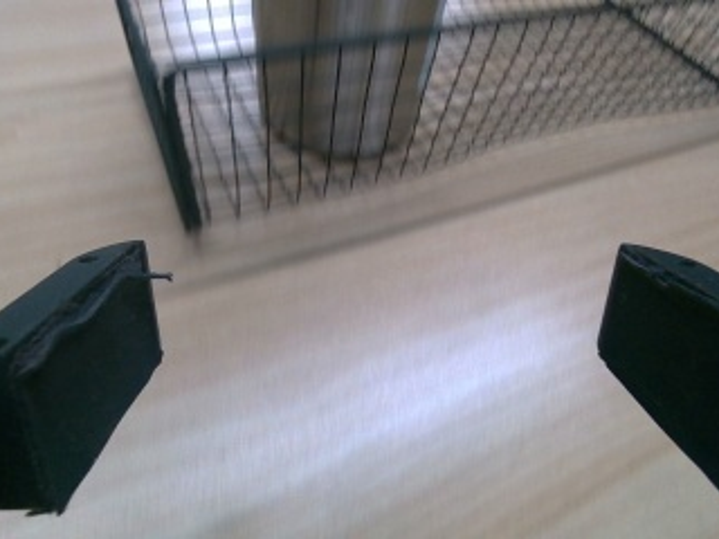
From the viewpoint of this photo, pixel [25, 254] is 197 millimetres away.
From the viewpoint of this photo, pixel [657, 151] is 277 millimetres away.
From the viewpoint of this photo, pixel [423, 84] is 231 millimetres away.
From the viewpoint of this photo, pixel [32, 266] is 194 millimetres away.
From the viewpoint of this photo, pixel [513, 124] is 278 millimetres away.
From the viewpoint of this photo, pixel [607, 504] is 164 millimetres away.
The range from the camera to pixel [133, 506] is 149 millimetres.
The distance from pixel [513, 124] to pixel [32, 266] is 249 millimetres.
